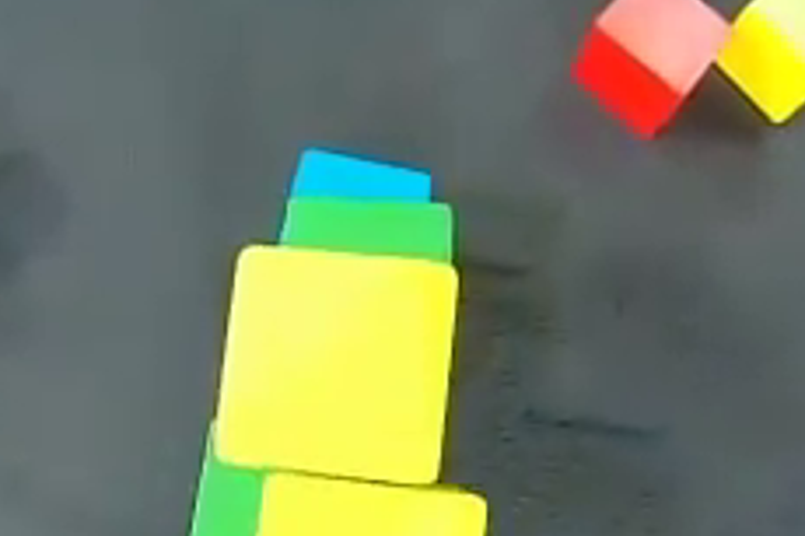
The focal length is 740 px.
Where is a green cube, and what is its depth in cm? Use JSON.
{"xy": [316, 222], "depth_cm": 12.7}
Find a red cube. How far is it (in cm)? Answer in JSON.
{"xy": [645, 54], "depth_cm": 17.2}
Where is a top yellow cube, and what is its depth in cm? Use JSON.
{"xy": [792, 36], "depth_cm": 17.2}
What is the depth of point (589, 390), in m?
0.185
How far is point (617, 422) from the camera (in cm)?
18.3
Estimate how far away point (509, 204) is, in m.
0.193
